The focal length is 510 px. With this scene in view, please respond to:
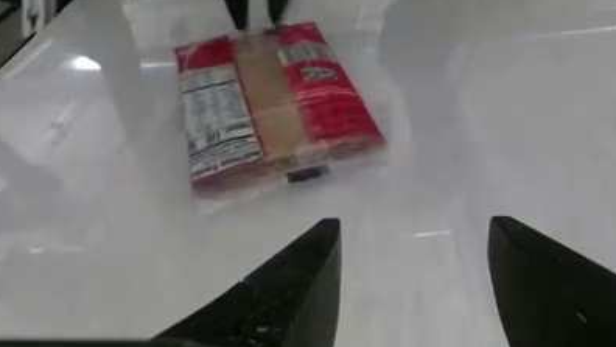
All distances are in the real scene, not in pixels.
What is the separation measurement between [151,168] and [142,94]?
0.082 meters

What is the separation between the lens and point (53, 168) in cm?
29.4

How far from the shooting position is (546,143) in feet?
0.833

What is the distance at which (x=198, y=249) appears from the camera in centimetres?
23.4

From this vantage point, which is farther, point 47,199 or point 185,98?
point 185,98

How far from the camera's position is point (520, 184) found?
0.235 m

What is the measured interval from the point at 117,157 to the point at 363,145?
0.454 feet

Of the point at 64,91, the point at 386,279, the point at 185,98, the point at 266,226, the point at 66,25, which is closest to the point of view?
the point at 386,279

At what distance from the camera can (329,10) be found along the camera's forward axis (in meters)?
0.408

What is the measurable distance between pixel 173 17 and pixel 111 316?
11.43 inches

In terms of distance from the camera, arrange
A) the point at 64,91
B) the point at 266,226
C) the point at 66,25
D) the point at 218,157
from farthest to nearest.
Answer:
the point at 66,25 > the point at 64,91 > the point at 218,157 > the point at 266,226

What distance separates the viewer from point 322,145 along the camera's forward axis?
0.268 metres

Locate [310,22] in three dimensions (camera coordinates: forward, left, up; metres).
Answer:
(0.366, -0.002, 0.111)

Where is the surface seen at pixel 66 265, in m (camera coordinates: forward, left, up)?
(0.239, 0.107, -0.041)

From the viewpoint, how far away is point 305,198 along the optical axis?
249mm

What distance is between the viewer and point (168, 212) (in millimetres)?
255

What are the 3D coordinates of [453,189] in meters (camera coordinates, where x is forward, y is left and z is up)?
(0.240, -0.072, -0.008)

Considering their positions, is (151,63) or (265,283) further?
(151,63)

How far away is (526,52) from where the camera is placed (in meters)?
0.322

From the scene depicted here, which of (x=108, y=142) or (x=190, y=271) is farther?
(x=108, y=142)

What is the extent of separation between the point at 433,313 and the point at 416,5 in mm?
283

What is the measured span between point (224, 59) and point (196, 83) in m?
0.029

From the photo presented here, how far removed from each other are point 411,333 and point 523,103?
0.541 feet
